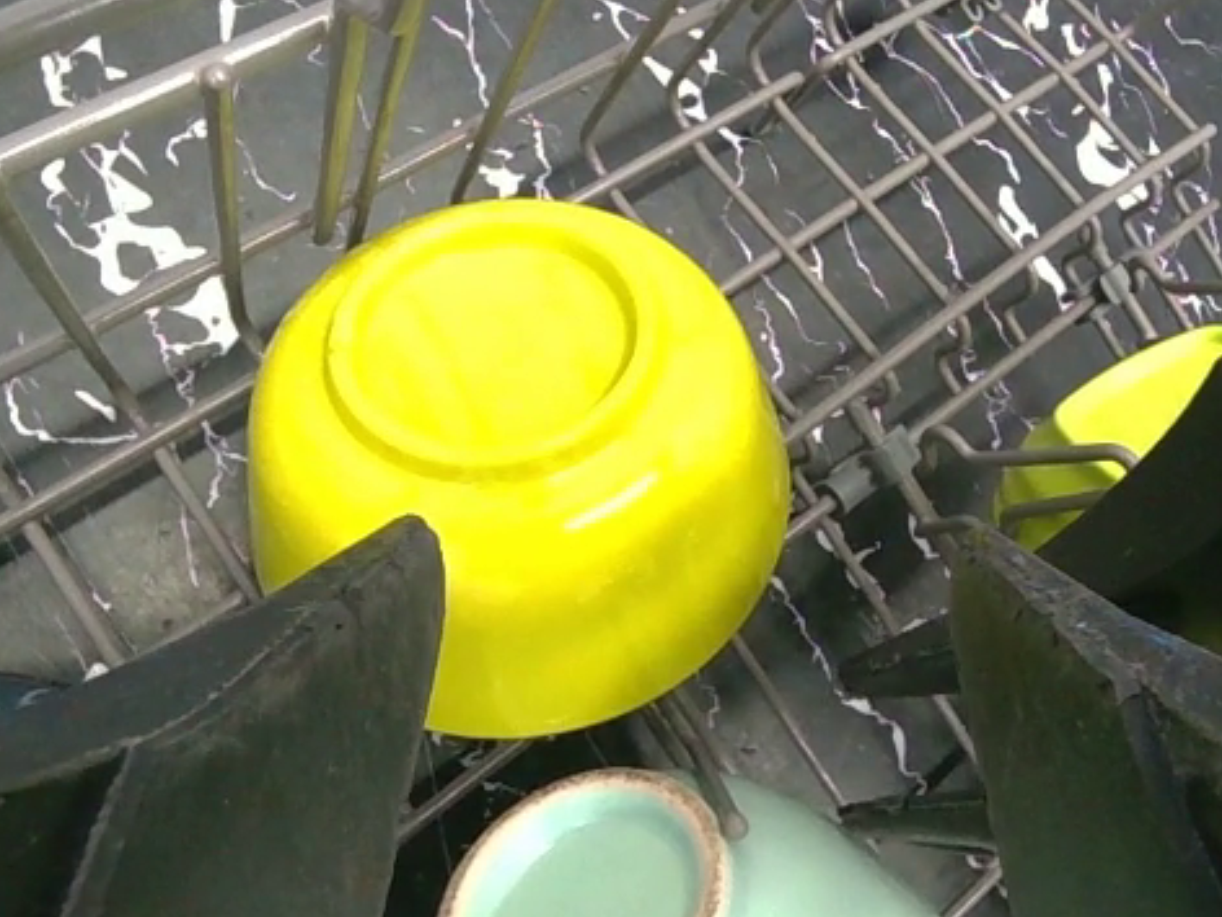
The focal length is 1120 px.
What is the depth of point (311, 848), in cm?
10.0
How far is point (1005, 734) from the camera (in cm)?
12.0
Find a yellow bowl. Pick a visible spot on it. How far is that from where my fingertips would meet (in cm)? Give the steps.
Where the fingertips would meet: pixel (691, 543), depth: about 14.9 cm
Yellow bowl: pixel (513, 392), depth: about 19.6 cm
Ahead = object depth - fingertip depth = 19.6 - 14.9 = 4.7 cm
Right of the fingertips: about -3.2 cm
Down from the fingertips: about -2.1 cm
Total distance = sqrt(ahead^2 + right^2 + down^2) = sqrt(4.7^2 + (-3.2)^2 + (-2.1)^2) = 6.1 cm
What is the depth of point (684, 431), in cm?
19.8
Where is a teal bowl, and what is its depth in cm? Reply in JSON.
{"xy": [620, 915], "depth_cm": 19.5}
